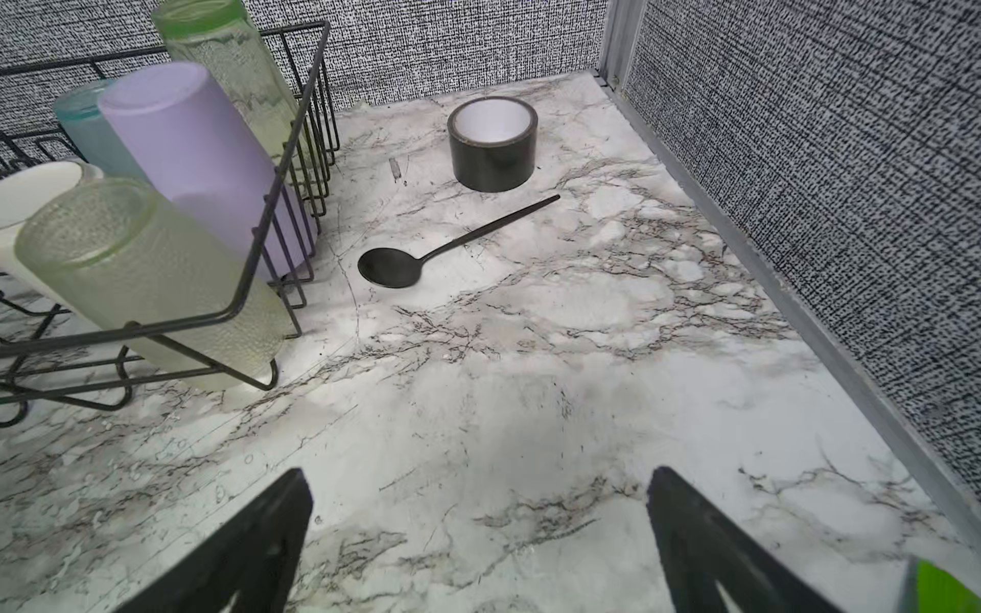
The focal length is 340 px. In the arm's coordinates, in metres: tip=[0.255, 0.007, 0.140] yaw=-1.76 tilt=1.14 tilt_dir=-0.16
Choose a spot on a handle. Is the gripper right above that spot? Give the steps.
Handle: at (515, 215)
Spot straight below the gripper: (495, 542)
Gap right in the image ≈ 0.027 m
Gap up in the image ≈ 0.248 m
Image right, in the arm's axes = (cos(yaw), sin(yaw)) = (cos(-1.76), sin(-1.76)) = (-0.188, -0.982)
Image up, in the arm's axes = (-sin(yaw), cos(yaw)) = (0.982, -0.188)
Move = gap right × image right + gap up × image up = 0.027 × (-0.188, -0.982) + 0.248 × (0.982, -0.188) = (0.238, -0.073) m
New position = tip + move = (0.255, 0.007) + (0.238, -0.073) = (0.493, -0.066) m
Distance to move = √(0.238² + (-0.073)²) = 0.249 m
Lined up (within 0.02 m)? 0.249 ≥ 0.02, so no
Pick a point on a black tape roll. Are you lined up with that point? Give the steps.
Black tape roll: at (488, 169)
Spot straight below the gripper: (495, 542)
Gap right in the image ≈ 0.002 m
Gap up in the image ≈ 0.287 m
Image right, in the arm's axes = (cos(yaw), sin(yaw)) = (cos(-1.76), sin(-1.76)) = (-0.188, -0.982)
Image up, in the arm's axes = (-sin(yaw), cos(yaw)) = (0.982, -0.188)
Move = gap right × image right + gap up × image up = 0.002 × (-0.188, -0.982) + 0.287 × (0.982, -0.188) = (0.281, -0.056) m
New position = tip + move = (0.255, 0.007) + (0.281, -0.056) = (0.536, -0.049) m
Distance to move = √(0.281² + (-0.056)²) = 0.287 m
Lined up (within 0.02 m)? 0.287 ≥ 0.02, so no
